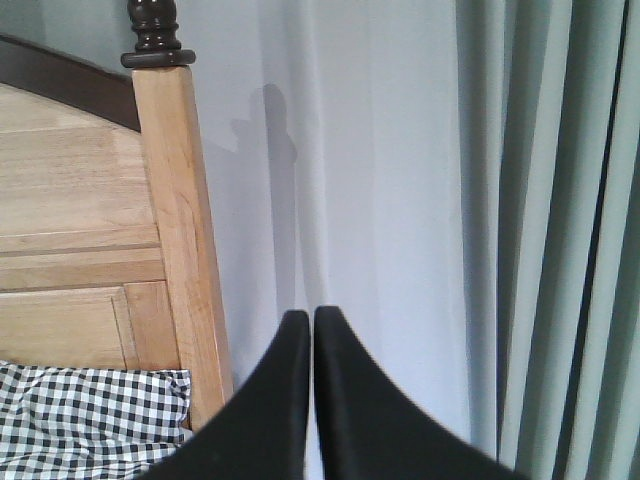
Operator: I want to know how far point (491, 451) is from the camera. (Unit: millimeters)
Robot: 1033 millimeters
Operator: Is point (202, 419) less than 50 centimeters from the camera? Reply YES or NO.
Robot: NO
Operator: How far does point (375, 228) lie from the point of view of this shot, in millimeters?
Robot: 821 millimeters
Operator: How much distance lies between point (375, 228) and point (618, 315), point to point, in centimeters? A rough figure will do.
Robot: 56 centimeters
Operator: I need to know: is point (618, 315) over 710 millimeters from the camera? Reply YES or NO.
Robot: YES
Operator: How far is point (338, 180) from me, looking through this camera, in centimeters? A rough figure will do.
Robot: 78 centimeters
